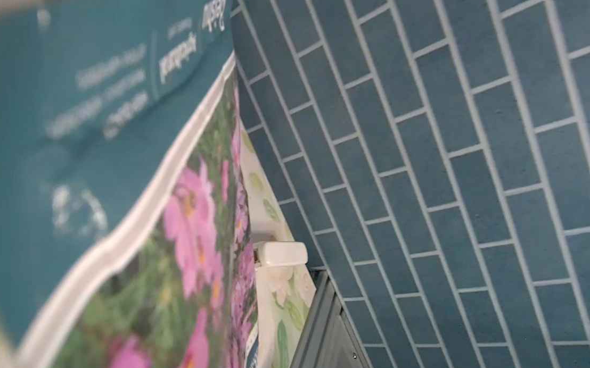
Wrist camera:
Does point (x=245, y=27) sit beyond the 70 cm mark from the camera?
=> nope
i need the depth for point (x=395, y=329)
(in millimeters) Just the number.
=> 659
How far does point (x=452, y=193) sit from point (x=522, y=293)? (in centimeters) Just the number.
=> 15.9
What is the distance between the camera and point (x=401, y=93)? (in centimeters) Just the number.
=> 49.8
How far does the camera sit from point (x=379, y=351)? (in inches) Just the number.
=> 27.2
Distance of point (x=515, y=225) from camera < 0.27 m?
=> nope
